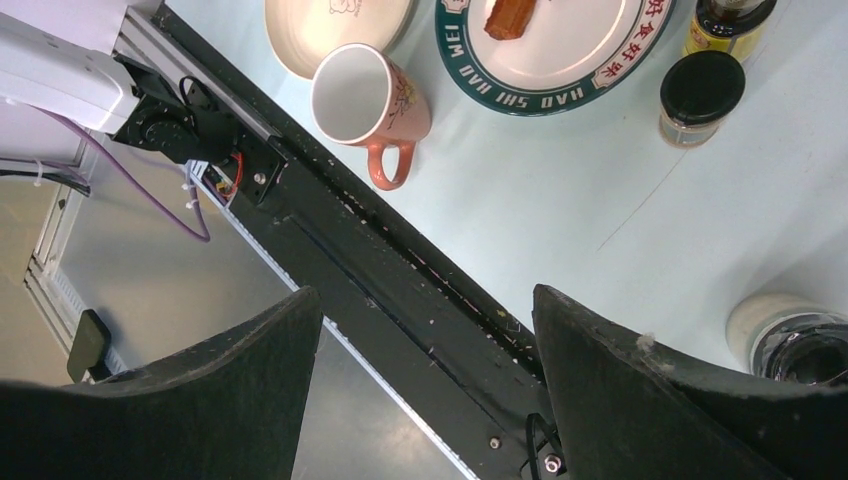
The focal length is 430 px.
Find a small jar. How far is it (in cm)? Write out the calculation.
Position in the image: (702, 89)
Endpoints: (667, 73), (723, 117)
Span in pixels = √((723 − 667)² + (117 − 73)²) = 71 px
Actual span ≈ 4.0 cm
Distance = focal length × actual span ÷ span in pixels = 430 × 4.0 ÷ 71 = 24.2 cm
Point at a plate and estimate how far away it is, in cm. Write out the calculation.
Position in the image: (537, 74)
Endpoints: (442, 58), (643, 58)
Span in pixels = 643 − 442 = 201 px
Actual span ≈ 16.9 cm
Distance = focal length × actual span ÷ span in pixels = 430 × 16.9 ÷ 201 = 36.2 cm
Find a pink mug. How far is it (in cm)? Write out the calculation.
Position in the image: (369, 105)
Endpoints: (322, 62), (413, 151)
Span in pixels = √((413 − 322)² + (151 − 62)²) = 127 px
Actual span ≈ 11.5 cm
Distance = focal length × actual span ÷ span in pixels = 430 × 11.5 ÷ 127 = 38.9 cm
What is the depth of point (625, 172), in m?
0.353
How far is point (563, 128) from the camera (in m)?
0.375
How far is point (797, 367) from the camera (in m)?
0.219
